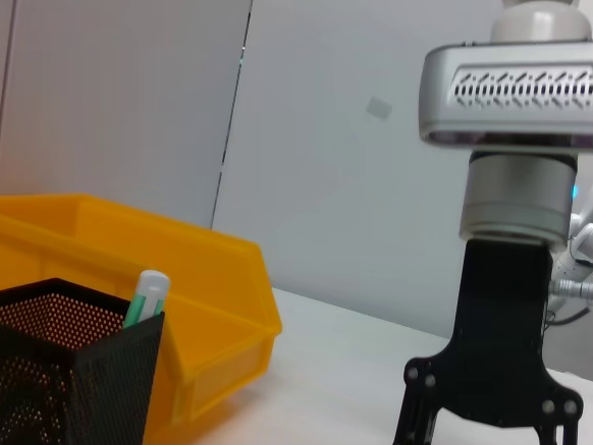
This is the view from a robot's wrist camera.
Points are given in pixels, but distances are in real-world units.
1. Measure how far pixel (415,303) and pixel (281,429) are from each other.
Just about 0.40 metres.
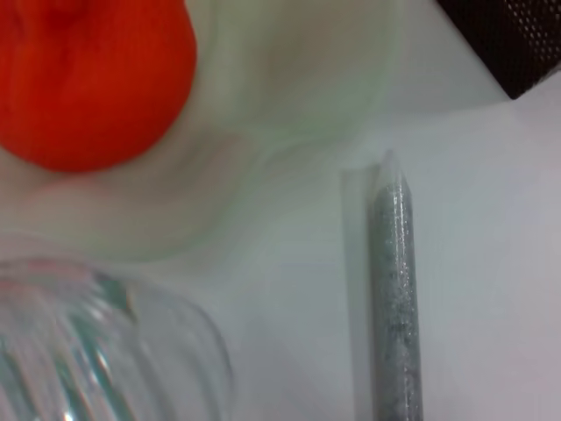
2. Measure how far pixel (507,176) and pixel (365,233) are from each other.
Just about 0.06 metres.
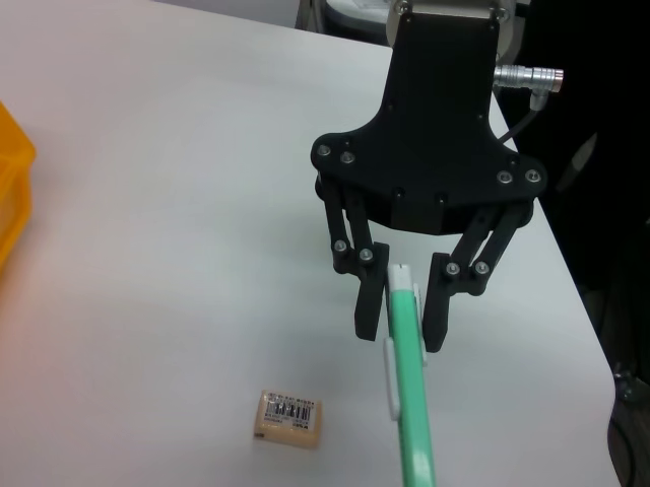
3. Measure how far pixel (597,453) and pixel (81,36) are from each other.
Just about 0.51 metres.
